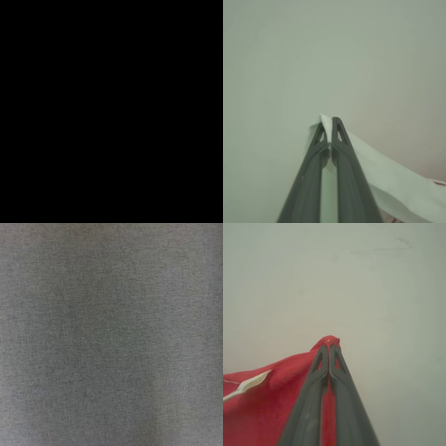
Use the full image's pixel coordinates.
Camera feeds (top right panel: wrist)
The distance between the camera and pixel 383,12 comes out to 15.1 in.
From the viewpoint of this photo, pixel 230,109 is 8.8 in away.
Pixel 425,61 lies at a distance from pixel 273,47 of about 15.7 in.
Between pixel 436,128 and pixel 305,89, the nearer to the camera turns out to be pixel 305,89.
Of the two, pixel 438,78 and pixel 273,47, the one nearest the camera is pixel 273,47.
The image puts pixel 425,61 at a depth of 16.9 in.
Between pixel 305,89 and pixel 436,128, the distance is 15.7 in.
